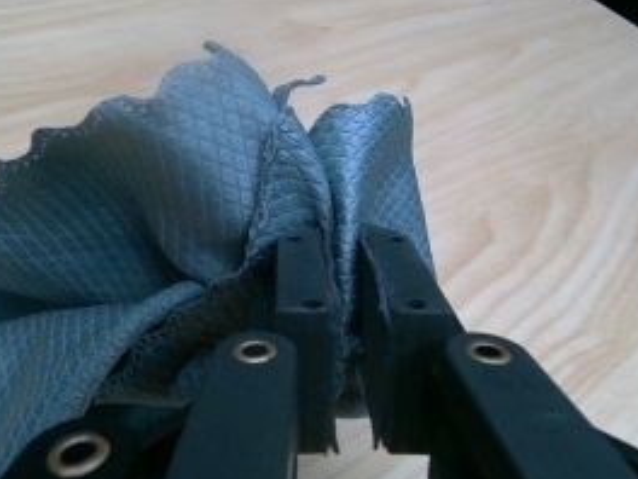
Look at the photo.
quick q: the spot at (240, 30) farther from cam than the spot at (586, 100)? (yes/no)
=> No
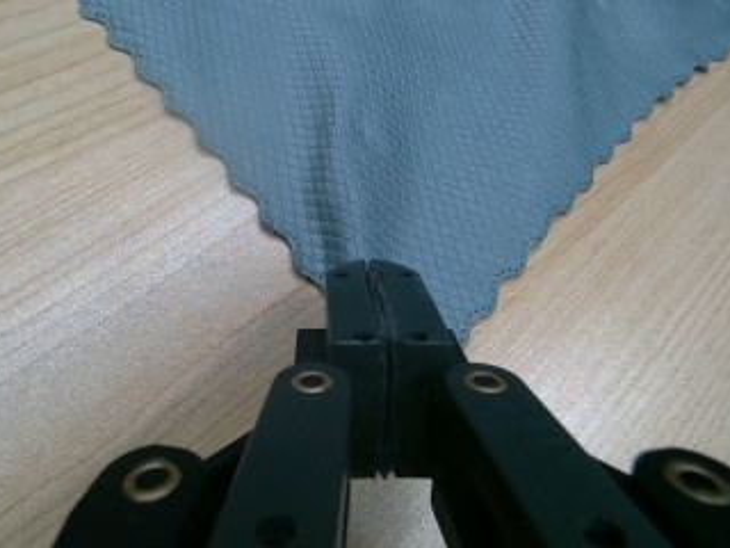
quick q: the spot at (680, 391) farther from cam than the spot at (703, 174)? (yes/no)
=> No
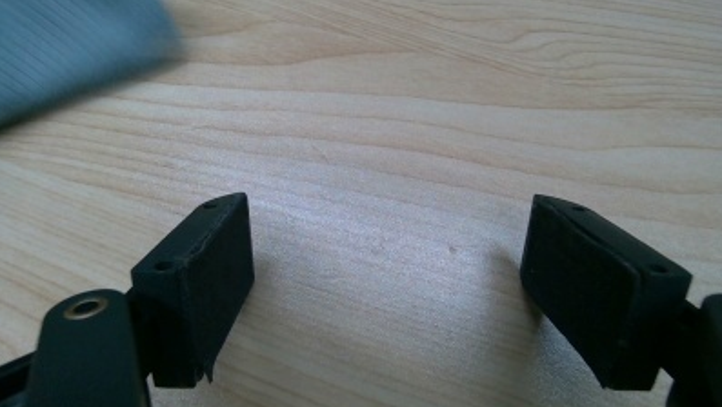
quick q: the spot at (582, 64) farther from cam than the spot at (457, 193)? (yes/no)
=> Yes
